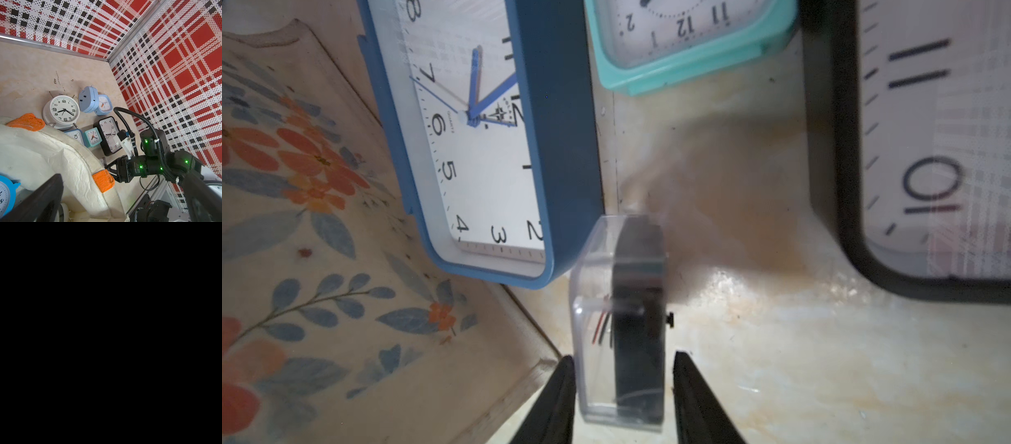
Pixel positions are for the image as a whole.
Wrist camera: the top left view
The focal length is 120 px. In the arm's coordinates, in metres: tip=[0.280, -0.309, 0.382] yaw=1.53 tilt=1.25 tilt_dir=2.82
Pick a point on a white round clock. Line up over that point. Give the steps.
White round clock: at (62, 112)
Spot straight below the gripper: (29, 205)
Gap right in the image ≈ -0.009 m, after correcting for the viewing angle (in raw pixels, the point is right of the landing spot)
Gap up in the image ≈ 0.243 m
Image right, in the arm's axes = (cos(yaw), sin(yaw)) = (cos(1.53), sin(1.53)) = (0.041, 0.999)
Image up, in the arm's axes = (-sin(yaw), cos(yaw)) = (-0.999, 0.041)
Move = gap right × image right + gap up × image up = -0.009 × (0.041, 0.999) + 0.243 × (-0.999, 0.041) = (-0.243, 0.001) m
Goal = tip + move = (0.280, -0.309) + (-0.243, 0.001) = (0.037, -0.308) m
Distance to move = √((-0.243)² + 0.001²) = 0.243 m
Lined up before the move (within 0.02 m)? 0.243 ≥ 0.02, so no
